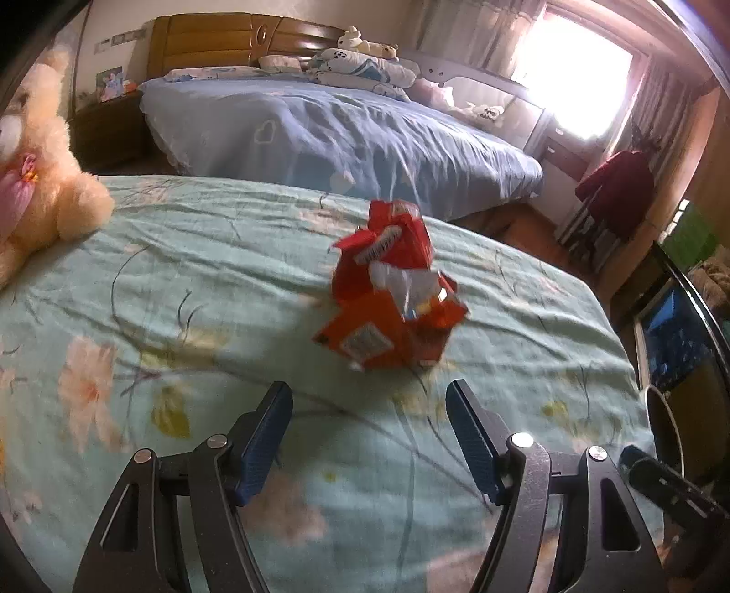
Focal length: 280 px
what depth is the green floral bedspread at (x=205, y=283) at
(A) 273 millimetres
(B) 162 millimetres
(C) 460 millimetres
(D) 775 millimetres
Answer: (B) 162 millimetres
distance camera the blue cover at (x=328, y=132)
(A) 93 millimetres
(B) 329 millimetres
(C) 175 millimetres
Answer: (B) 329 millimetres
Is the crumpled red snack wrapper at (x=392, y=296) nearer to the camera than the spot at pixel (x=302, y=127), or the other way round?
(A) the spot at pixel (x=302, y=127)
(B) the crumpled red snack wrapper at (x=392, y=296)
Answer: (B) the crumpled red snack wrapper at (x=392, y=296)
